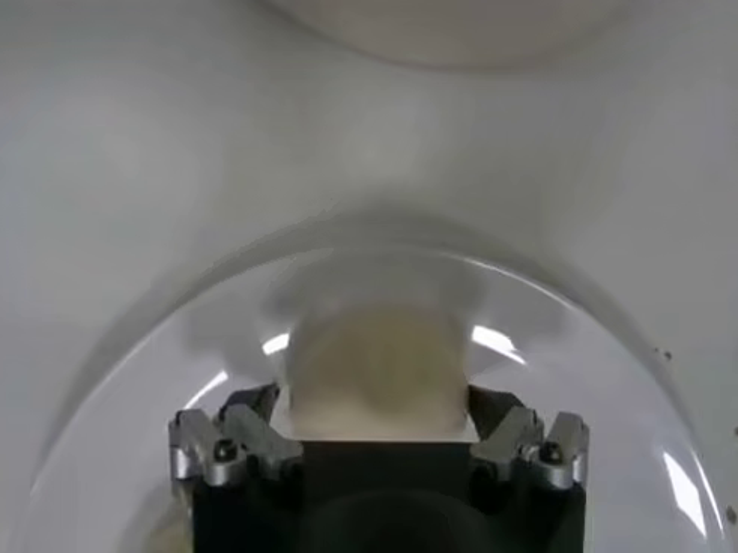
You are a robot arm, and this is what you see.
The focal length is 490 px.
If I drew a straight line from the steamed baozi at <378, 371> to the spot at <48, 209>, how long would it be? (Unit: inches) 7.0 inches.
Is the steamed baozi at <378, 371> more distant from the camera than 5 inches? Yes.
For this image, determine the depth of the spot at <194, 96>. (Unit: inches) 9.7 inches.
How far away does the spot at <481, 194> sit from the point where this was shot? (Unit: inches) 10.1 inches.
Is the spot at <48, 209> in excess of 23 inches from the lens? No.
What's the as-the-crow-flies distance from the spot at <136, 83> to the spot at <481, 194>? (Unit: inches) 7.3 inches.
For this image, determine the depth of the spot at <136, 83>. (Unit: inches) 9.6 inches.
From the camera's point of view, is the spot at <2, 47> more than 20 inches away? No.
